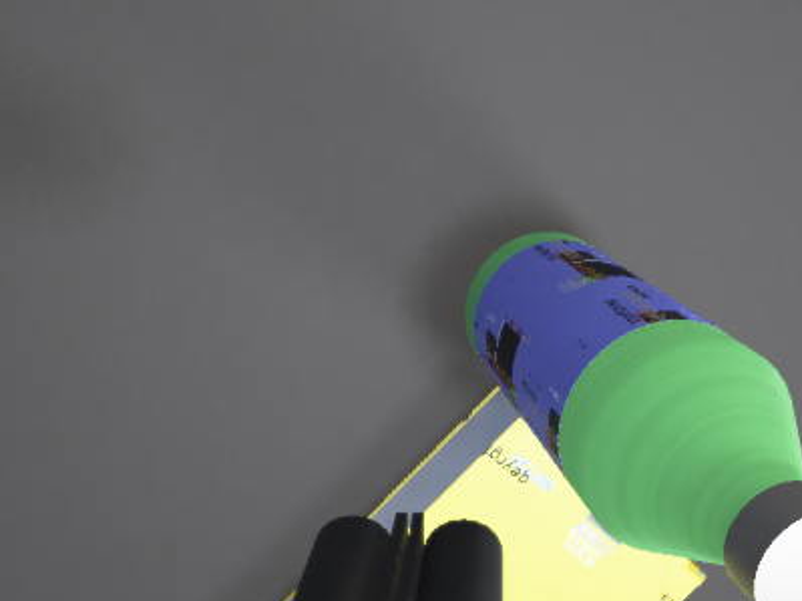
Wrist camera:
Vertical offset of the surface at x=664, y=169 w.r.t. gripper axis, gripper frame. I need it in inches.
You need 0.6 in up.

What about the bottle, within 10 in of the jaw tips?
yes

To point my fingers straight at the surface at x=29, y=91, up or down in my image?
Up, in its own frame.

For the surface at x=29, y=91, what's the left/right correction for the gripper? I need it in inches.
About 5.5 in to the left.

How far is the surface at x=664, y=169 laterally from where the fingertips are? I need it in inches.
My estimate is 3.1 in to the right.

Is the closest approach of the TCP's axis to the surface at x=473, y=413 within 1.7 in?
no

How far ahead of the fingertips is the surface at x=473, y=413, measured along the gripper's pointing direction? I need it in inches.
Estimated 9.1 in.

